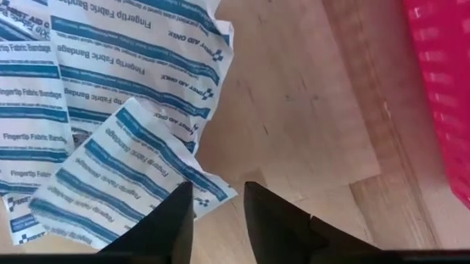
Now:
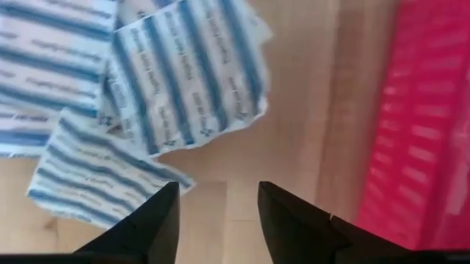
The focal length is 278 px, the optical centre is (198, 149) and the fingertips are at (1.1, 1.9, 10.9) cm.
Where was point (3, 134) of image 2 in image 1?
[29, 217]
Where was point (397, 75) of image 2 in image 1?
out of view
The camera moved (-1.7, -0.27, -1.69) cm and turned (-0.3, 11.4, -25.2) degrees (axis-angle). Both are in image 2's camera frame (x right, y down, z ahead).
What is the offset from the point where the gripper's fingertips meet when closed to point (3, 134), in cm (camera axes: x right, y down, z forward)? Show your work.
Match in image 1: (29, 217)
Lens distortion: small
Corrected for the turn = (29, 217) rotated by (0.3, -11.4, 25.2) degrees = (-73, 122)
Shift in x = -73 - 3 = -76 px
Pixels from centre = -73 - 198 = -271 px
Depth = (focal length * move right - pixels from centre * move ahead) / shift = (278 * (-1.7) - (-271) * (-1.69)) / (-76) = (-472.6 - 457.99) / (-76) = -930.59 / (-76) = 12.2 cm
Right of the camera = (x - centre x) * depth / focal length = (3 - 198) * 12.2 / 278 = -8.6 cm
Down from the camera = (y - centre y) * depth / focal length = (134 - 149) * 12.2 / 278 = -0.7 cm
Offset = (right, down, depth) - fingertips = (-8.6, -0.7, 12.2) - (1.1, 1.9, 10.9) = (-9.7, -2.6, 1.3) cm
Between the fingers? no
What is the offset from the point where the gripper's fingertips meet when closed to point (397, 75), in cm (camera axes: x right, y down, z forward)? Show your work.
Match in image 1: out of view, so can't triangulate
Estimated depth: about 11.3 cm
Right of the camera = (x - centre x) * depth / focal length = (397 - 198) * 11.3 / 278 = 8.1 cm
Down from the camera = (y - centre y) * depth / focal length = (75 - 149) * 11.3 / 278 = -3.0 cm
Offset = (right, down, depth) - fingertips = (8.1, -3.0, 11.3) - (1.1, 1.9, 10.9) = (7.0, -4.9, 0.4) cm
Between the fingers? no
